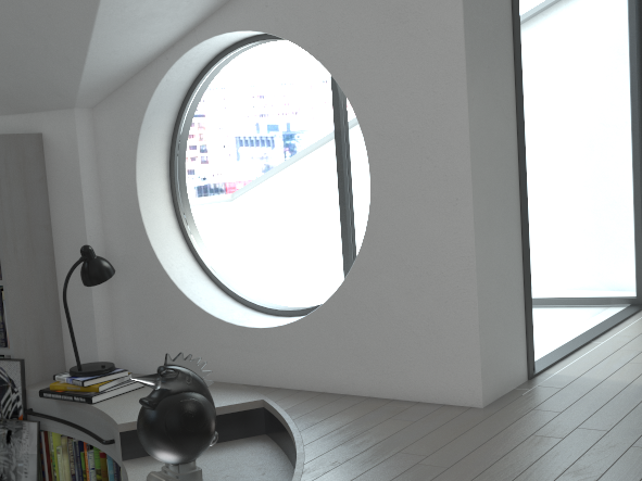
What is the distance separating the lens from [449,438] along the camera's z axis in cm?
381

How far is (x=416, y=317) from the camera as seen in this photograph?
4332 millimetres

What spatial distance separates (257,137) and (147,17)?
101 feet

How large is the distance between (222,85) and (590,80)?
13.5 m

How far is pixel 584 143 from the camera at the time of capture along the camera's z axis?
90.3 ft

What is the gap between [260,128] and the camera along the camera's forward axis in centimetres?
3507

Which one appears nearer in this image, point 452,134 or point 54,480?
point 452,134

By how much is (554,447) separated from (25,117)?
345cm

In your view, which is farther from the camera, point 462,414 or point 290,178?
point 290,178

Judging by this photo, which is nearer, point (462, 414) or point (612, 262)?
point (462, 414)

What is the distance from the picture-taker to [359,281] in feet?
14.7

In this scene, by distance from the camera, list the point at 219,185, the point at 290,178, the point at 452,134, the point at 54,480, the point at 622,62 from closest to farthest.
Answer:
1. the point at 452,134
2. the point at 54,480
3. the point at 290,178
4. the point at 622,62
5. the point at 219,185

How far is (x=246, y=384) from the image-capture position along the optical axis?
493 cm

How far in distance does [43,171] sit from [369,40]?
2.12m

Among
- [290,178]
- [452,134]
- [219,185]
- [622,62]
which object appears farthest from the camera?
[219,185]

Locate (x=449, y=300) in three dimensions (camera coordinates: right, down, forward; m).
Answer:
(0.57, 0.26, 4.23)

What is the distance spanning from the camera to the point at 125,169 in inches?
206

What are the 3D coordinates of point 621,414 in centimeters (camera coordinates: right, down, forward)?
(125, 72, 395)

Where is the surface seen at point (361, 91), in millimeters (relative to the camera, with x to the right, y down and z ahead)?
(182, -671, 4355)

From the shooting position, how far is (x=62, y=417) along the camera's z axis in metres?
5.01

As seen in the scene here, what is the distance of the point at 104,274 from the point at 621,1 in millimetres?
24963

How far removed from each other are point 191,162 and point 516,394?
31124mm

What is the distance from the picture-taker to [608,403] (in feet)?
13.5
